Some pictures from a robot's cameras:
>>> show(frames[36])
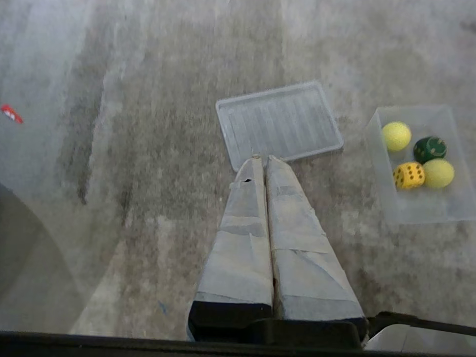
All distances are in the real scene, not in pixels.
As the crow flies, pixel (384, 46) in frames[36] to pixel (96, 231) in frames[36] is 34.0 inches.
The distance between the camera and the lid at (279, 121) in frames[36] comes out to 30.5 inches.
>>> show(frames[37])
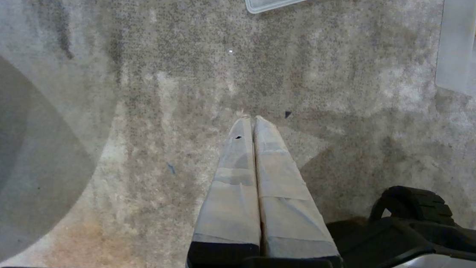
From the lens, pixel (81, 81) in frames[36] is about 30.4 inches away.
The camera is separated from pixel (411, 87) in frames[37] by 20.3 inches.
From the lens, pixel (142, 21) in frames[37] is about 19.0 inches away.
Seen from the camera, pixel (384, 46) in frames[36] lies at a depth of 34.1 inches.
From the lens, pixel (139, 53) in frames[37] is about 19.5 inches away.
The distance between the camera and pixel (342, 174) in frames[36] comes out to 29.4 inches.
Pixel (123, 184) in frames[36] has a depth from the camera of 27.8 inches.
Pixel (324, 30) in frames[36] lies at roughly 34.2 inches from the camera.
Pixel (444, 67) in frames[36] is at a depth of 33.9 inches.
